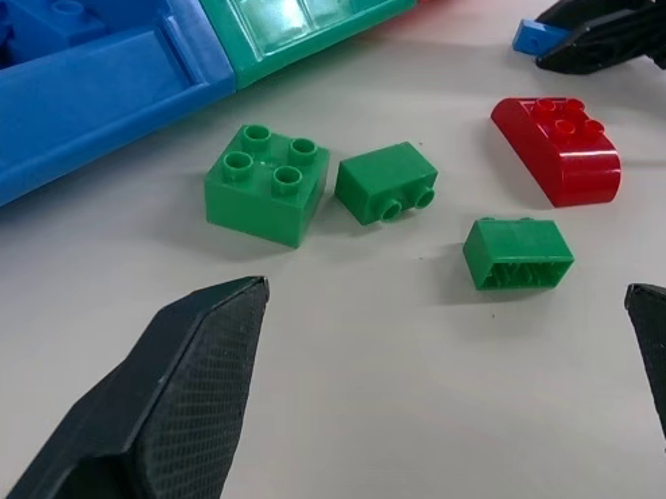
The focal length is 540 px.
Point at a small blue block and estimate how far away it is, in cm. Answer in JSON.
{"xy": [535, 39], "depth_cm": 28.6}
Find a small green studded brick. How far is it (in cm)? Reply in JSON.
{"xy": [511, 255], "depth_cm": 16.9}
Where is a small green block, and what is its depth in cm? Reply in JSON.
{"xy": [266, 181], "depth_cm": 16.4}
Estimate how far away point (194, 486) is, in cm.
6.9
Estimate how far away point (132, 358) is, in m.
0.067
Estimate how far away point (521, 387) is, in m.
0.155
